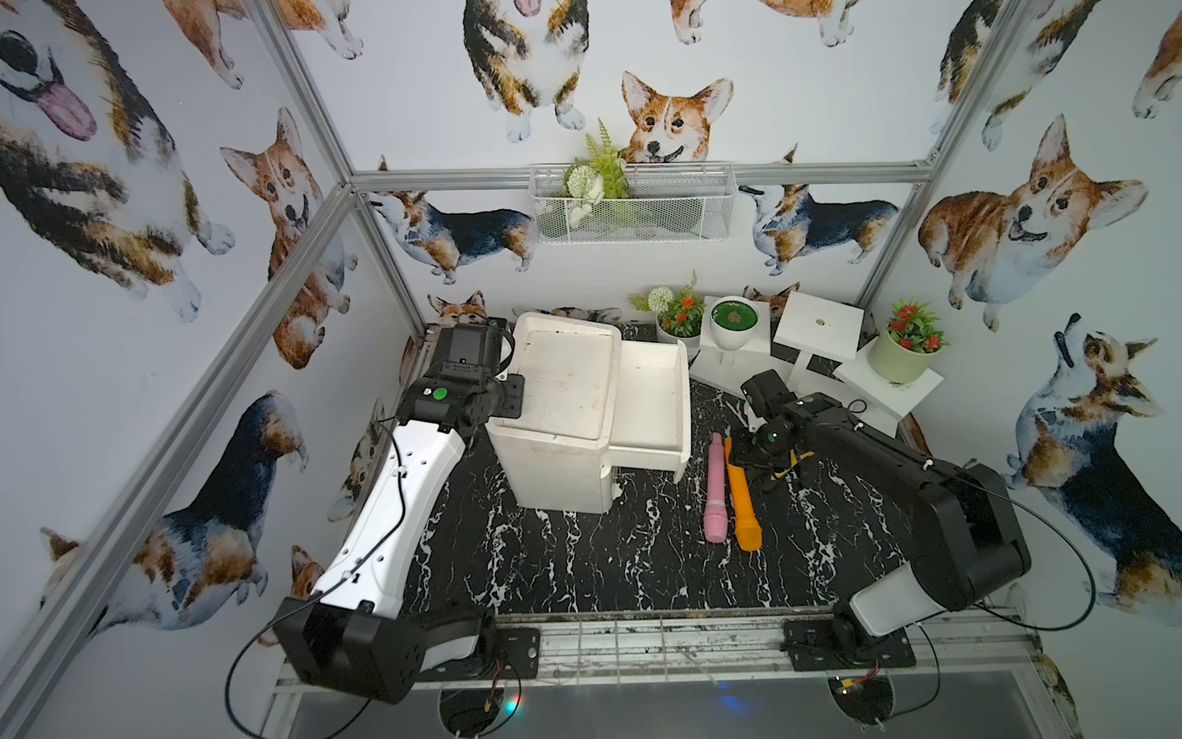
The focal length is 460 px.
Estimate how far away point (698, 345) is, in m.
0.990
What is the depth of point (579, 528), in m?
0.888
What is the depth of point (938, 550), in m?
0.458
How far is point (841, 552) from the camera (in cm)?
85.8
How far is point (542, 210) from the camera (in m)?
0.908
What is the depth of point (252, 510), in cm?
69.1
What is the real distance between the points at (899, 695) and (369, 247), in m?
1.304
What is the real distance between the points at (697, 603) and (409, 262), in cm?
97.3
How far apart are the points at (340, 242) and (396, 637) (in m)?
0.808
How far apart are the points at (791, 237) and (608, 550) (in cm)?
81.0
